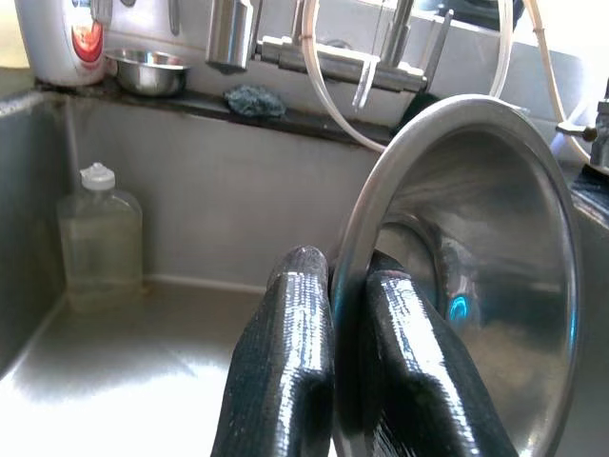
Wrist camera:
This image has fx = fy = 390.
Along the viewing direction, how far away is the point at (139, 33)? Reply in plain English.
That's 408 millimeters.

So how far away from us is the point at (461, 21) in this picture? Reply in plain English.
443 millimeters or so.

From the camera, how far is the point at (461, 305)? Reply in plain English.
The camera is 165 millimeters from the point at (461, 305).

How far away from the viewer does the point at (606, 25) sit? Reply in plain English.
Estimated at 435 millimeters.

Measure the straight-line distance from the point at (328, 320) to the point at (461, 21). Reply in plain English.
About 491 millimeters.

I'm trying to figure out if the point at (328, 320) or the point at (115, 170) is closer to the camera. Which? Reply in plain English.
The point at (328, 320), I think.

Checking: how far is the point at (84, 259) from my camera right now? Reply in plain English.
It's about 409 millimeters away.

